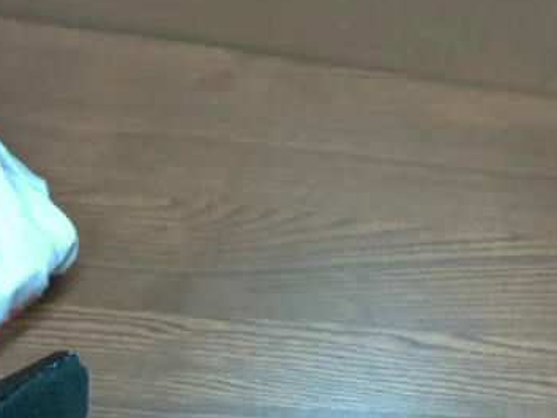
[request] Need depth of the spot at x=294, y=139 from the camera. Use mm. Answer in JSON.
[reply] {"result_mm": 583}
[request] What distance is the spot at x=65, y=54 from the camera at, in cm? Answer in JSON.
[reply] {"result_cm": 63.3}
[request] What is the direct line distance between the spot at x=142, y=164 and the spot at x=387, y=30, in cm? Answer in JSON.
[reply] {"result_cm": 34.1}
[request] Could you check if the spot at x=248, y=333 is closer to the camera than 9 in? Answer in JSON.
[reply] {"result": false}
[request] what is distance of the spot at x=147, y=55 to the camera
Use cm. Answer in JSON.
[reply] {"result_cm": 64.7}
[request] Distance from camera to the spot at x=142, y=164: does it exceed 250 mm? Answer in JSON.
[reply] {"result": true}
